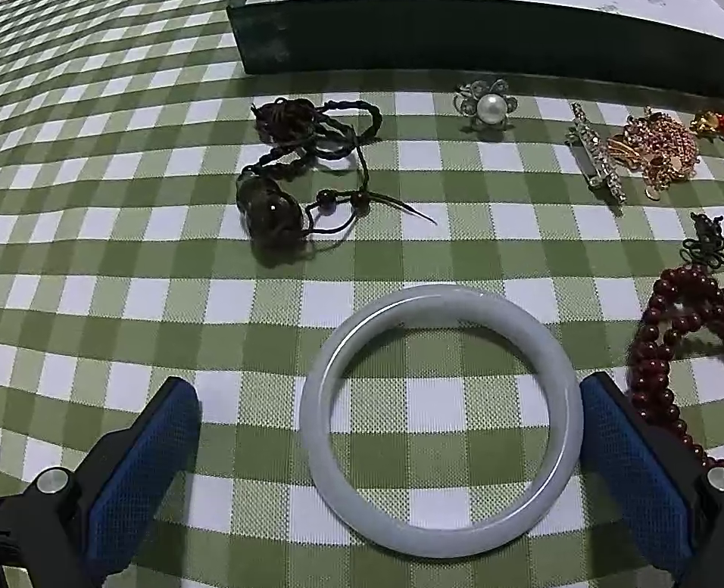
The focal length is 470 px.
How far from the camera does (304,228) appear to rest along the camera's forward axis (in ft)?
0.440

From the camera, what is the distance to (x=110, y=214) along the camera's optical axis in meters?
0.150

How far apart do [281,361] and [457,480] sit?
0.055m

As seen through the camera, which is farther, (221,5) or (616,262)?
(221,5)

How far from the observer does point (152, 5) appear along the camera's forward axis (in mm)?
233

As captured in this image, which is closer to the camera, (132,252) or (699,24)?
(132,252)

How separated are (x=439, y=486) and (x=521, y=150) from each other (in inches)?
4.59

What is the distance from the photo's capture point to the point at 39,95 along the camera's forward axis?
0.197 m

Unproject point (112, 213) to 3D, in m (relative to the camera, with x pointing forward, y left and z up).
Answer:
(0.151, 0.092, 0.028)

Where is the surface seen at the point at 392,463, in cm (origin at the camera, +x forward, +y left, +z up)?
(10.9, -0.7, -4.2)

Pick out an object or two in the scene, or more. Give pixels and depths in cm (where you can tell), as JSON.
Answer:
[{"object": "round bangle", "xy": [441, 421]}, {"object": "dark stone", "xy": [274, 215], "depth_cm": 13.0}, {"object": "gold filigree brooch", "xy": [657, 147], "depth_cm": 14.9}, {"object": "dark red wooden bead strand", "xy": [710, 363]}, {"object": "small pearl flower ring", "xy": [487, 106]}]

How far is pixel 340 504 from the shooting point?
0.331 feet

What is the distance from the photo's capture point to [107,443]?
84 mm

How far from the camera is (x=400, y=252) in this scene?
0.137m

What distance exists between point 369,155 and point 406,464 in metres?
0.102

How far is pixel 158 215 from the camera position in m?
0.149

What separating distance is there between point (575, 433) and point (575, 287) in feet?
0.150

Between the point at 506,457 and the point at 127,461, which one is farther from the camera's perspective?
the point at 506,457
